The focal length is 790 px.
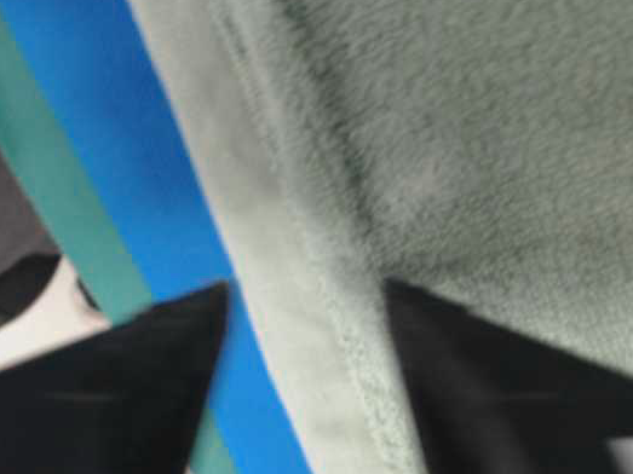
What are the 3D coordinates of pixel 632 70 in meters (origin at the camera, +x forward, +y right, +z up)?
(0.133, 0.053, 0.028)

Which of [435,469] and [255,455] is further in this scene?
[255,455]

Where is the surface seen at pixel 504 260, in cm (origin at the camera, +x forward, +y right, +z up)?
(15.1, 3.6, -0.5)

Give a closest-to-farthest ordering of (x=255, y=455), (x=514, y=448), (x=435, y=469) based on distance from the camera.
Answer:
(x=514, y=448) < (x=435, y=469) < (x=255, y=455)

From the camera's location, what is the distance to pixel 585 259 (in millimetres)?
147

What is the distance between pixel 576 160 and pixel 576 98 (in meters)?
0.01

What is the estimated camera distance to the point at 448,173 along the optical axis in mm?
148

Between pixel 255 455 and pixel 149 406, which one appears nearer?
pixel 149 406

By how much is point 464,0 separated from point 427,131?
0.078ft

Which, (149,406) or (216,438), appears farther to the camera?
(216,438)

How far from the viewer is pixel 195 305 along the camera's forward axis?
0.13 metres

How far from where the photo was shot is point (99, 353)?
104mm

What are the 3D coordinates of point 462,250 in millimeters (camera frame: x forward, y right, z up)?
(153, 28, -3)

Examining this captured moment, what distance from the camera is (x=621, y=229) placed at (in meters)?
0.14

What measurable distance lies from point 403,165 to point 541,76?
3.0 cm

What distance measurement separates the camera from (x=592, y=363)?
0.331ft

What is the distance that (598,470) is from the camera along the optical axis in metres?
0.08

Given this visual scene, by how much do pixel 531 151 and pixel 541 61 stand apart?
0.02 metres

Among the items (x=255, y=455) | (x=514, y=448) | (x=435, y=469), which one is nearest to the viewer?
(x=514, y=448)

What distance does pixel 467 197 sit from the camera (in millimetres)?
149

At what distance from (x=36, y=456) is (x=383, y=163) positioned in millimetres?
92

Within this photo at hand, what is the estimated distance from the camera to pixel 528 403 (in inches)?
3.48
